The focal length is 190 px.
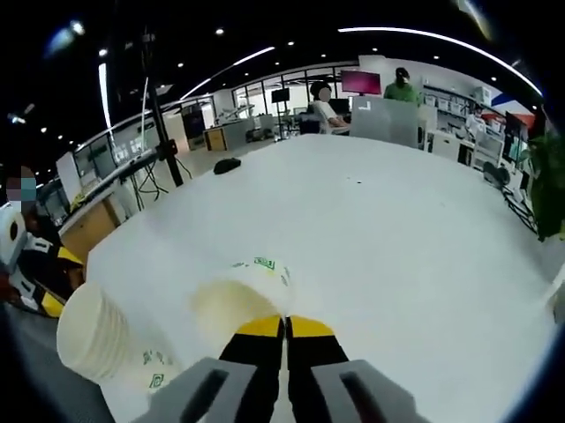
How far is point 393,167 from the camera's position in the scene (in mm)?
464

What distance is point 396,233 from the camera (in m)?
0.250

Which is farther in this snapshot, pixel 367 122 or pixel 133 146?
pixel 133 146

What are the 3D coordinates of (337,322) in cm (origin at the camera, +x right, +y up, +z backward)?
(5.4, -9.6, -16.4)

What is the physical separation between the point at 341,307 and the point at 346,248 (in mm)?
89

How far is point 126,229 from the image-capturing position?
38.5cm

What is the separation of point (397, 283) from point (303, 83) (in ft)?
18.543

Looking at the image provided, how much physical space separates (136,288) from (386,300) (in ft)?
1.162

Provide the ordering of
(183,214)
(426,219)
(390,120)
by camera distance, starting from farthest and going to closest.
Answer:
1. (390,120)
2. (183,214)
3. (426,219)

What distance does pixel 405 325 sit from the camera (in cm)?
14.1

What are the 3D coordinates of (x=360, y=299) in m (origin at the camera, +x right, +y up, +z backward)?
(0.083, -0.080, -0.180)

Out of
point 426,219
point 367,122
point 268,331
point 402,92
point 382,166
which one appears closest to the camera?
point 268,331

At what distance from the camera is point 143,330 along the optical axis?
160 mm

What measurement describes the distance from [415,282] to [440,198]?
0.272 m

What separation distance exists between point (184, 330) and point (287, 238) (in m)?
0.191

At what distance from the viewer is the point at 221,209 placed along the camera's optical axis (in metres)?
0.377

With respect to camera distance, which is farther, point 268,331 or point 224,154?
point 224,154

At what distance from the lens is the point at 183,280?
22.9cm

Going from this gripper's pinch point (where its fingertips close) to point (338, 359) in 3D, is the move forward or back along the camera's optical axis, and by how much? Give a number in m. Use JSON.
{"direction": "back", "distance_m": 0.067}

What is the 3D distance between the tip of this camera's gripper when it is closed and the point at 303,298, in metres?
0.070

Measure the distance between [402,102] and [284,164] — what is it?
0.946m

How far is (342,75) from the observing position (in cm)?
189.1

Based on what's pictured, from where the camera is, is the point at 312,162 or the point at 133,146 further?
the point at 133,146

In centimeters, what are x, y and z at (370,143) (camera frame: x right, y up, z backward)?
(38.8, 37.2, -71.3)

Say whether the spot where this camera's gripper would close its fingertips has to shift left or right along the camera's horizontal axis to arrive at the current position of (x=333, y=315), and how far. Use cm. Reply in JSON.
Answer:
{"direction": "right", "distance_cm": 3.9}

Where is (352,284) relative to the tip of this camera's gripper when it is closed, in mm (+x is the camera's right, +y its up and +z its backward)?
(68, -12, -70)

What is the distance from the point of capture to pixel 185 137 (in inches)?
199.45
